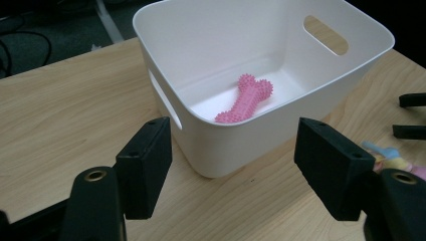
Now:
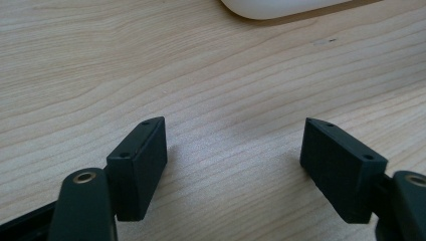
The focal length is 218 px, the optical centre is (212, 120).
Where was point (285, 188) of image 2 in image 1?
out of view
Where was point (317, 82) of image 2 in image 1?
[247, 211]
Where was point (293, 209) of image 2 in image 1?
out of view
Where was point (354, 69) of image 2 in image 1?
[263, 199]
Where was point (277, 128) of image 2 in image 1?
out of view
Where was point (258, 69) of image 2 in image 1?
[218, 208]
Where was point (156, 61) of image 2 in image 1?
[165, 213]
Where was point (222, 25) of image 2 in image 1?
[196, 179]
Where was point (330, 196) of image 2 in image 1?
on the gripper
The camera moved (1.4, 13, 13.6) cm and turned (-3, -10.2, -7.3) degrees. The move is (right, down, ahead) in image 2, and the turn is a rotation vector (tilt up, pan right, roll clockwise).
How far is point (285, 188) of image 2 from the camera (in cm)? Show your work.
Same point in image 1: out of view, so can't triangulate
Estimated depth ≈ 9.9 cm
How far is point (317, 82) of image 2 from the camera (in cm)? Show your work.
Same point in image 1: (247, 211)
Lens distortion: small
Corrected for the turn = (247, 211) rotated by (3, 10.2, 7.3) degrees = (275, 207)
Shift in y = 207 - 82 = 125 px
Pixels from centre = 207 - 120 = 87 px
Depth = (focal length × move down - pixels from centre × move ahead) / shift = (218 × 13 - 87 × 13.6) / 125 = (2834 - 1183.2) / 125 = 1650.8 / 125 = 13.2 cm
